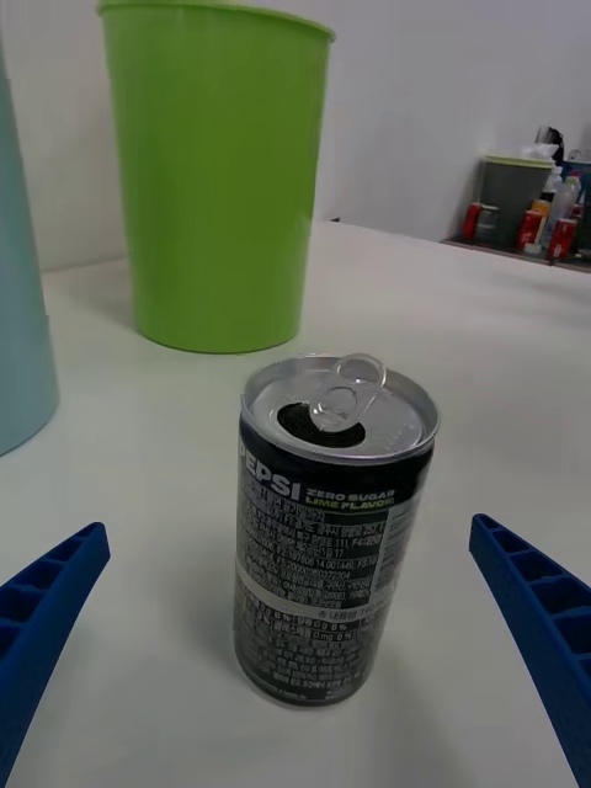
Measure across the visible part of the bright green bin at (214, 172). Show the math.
Physical span: about 14.3 cm
Edges: (121, 177), (315, 177)
Span in pixels = 315 - 121 = 194 px
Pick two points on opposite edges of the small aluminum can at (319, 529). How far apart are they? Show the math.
Physical span: about 4.8 cm
Edges: (237, 526), (410, 533)
Span in pixels = sqrt((410 - 237)^2 + (533 - 526)^2) = 173 px
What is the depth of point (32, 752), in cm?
14.0
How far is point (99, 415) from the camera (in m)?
0.301
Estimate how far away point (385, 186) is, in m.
1.049
